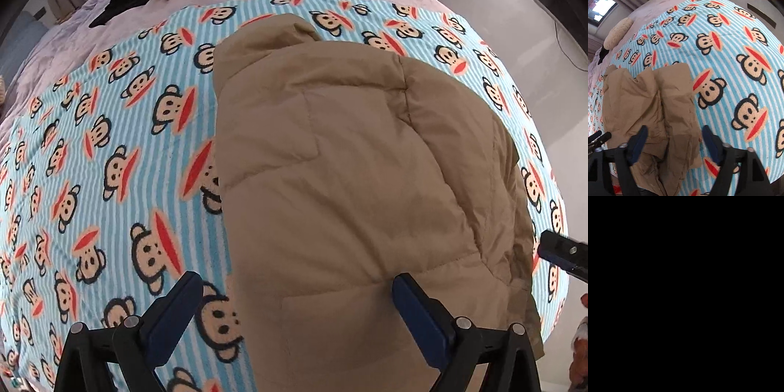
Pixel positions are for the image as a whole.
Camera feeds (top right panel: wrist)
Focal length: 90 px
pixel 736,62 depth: 0.17 m
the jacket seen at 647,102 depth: 0.15 m
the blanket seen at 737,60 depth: 0.17 m
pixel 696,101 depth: 0.20 m
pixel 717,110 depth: 0.18 m
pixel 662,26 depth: 0.30 m
